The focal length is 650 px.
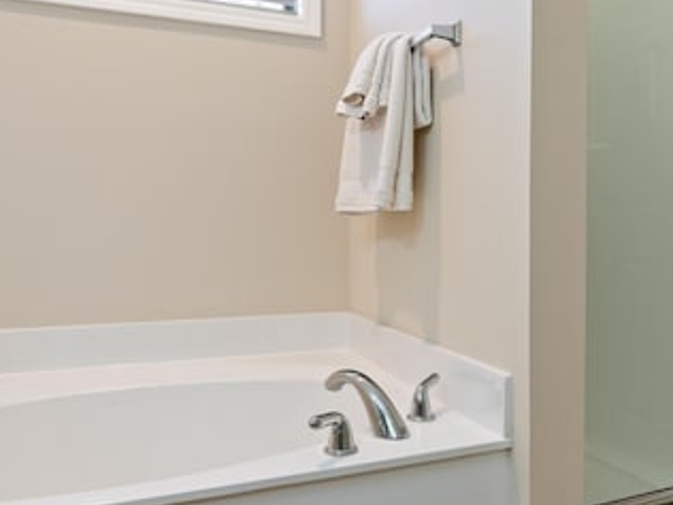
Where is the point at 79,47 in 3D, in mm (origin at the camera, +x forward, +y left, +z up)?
(2073, 772, 629)

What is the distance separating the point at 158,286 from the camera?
2177 mm

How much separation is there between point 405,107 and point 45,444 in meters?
1.30

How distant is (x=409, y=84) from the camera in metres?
1.65

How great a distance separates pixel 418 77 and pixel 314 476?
100 centimetres

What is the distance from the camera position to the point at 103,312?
2137mm

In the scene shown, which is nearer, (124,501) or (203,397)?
(124,501)

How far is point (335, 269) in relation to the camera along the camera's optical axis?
236 cm

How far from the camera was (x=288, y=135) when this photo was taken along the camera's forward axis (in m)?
2.28

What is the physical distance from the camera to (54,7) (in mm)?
2047

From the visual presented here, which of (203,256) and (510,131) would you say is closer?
(510,131)

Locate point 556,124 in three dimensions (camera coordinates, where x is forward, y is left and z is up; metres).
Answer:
(1.28, -0.45, 0.26)

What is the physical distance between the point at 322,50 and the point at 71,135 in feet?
2.84

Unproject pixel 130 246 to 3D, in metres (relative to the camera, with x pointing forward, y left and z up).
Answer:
(2.14, 0.64, 0.02)

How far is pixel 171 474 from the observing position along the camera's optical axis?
1944mm

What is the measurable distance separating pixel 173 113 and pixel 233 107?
191mm

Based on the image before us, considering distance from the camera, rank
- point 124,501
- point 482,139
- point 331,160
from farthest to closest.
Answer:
point 331,160 → point 482,139 → point 124,501

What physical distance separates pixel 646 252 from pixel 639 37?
71cm

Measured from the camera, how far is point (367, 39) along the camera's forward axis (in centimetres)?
216

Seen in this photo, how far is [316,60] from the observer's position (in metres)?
2.29

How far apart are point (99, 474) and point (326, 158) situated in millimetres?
1202

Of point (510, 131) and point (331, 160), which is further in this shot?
point (331, 160)

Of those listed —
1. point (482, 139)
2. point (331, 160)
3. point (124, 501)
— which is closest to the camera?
point (124, 501)
